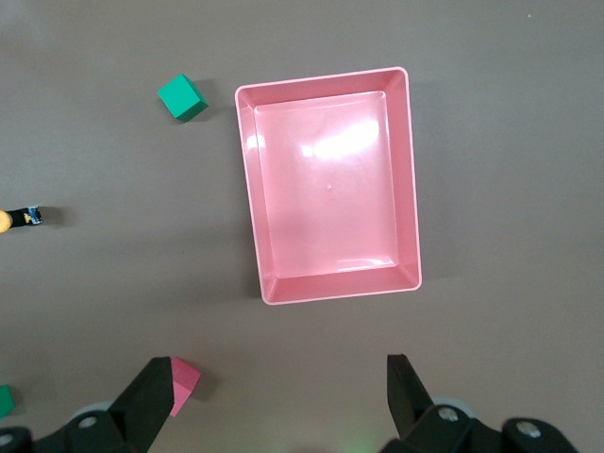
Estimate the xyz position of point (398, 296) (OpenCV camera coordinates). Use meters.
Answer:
(0.168, 0.122, 0.648)

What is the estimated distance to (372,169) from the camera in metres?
0.612

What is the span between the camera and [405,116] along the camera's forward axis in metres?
0.521

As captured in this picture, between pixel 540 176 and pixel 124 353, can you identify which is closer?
pixel 540 176

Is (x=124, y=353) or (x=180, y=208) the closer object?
(x=180, y=208)

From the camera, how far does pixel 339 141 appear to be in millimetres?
606

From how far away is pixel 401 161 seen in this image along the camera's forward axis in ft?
1.848

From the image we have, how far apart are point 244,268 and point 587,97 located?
2.079 feet

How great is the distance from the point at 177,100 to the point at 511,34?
534 millimetres

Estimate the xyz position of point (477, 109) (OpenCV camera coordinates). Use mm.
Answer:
(283, -195, 594)

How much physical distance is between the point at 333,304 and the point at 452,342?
228 millimetres

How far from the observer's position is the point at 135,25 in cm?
58.4

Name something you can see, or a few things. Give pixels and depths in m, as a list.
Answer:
- button (18,218): 0.597 m
- bin (260,236): 0.571 m

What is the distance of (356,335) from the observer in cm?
66.2

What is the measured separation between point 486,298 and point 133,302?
0.634 metres

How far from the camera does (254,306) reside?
2.155 feet

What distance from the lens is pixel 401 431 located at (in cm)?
12.5

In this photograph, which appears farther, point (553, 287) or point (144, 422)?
point (553, 287)
